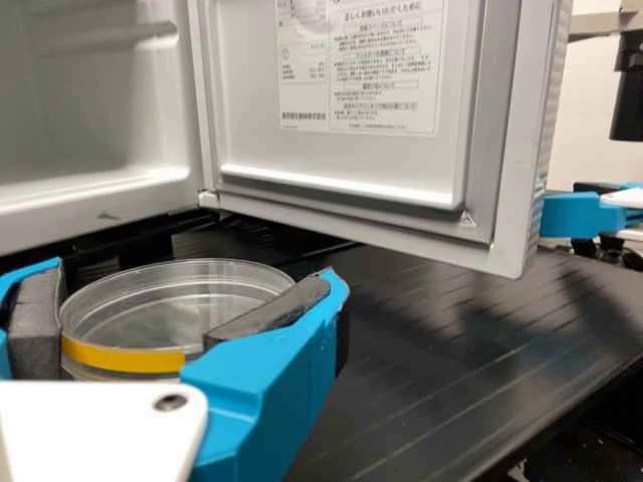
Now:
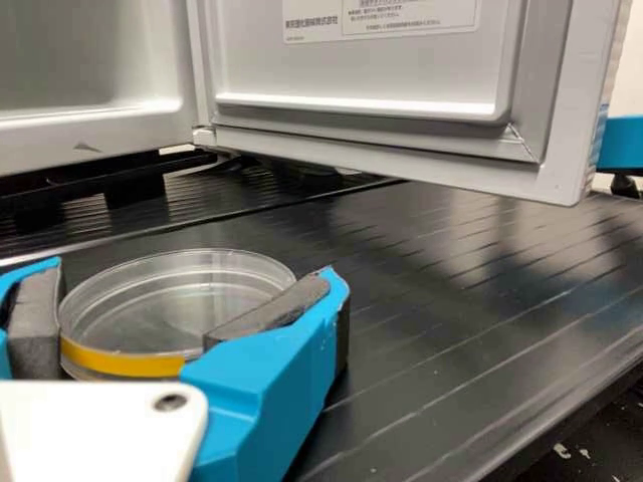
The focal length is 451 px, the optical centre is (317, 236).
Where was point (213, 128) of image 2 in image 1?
[217, 193]
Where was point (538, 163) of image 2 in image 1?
[488, 243]
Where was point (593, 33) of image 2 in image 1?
[523, 149]
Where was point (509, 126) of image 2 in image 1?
[465, 213]
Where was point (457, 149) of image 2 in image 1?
[424, 228]
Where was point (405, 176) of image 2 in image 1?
[383, 245]
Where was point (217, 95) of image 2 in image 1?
[221, 167]
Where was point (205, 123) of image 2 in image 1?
[210, 187]
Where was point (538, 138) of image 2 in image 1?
[487, 224]
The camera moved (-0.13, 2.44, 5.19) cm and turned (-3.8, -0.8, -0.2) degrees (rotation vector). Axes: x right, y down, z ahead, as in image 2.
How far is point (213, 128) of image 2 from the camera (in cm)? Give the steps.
Match in image 1: (217, 193)
Lens distortion: small
Corrected for the turn = (217, 193) rotated by (3.8, 0.8, 0.2) degrees = (223, 162)
Disparity in y = 162 − 128 = 34 px
Pixels from centre = 162 − 236 = -74 px
Depth = (focal length × move down − pixels from centre × move ahead) / disparity = (451 × 2.44 − (-74) × 5.19) / 34 = (1100.44 − (-384.06)) / 34 = 1484.5 / 34 = 43.7 cm
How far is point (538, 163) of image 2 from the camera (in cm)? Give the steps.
Match in image 1: (488, 243)
Lens distortion: small
Corrected for the turn = (488, 243) rotated by (3.8, 0.8, 0.2) degrees = (495, 214)
Disparity in y = 214 − 163 = 51 px
Pixels from centre = 214 − 236 = -22 px
Depth = (focal length × move down − pixels from centre × move ahead) / disparity = (451 × 2.44 − (-22) × 5.19) / 51 = (1100.44 − (-114.18)) / 51 = 1214.62 / 51 = 23.8 cm
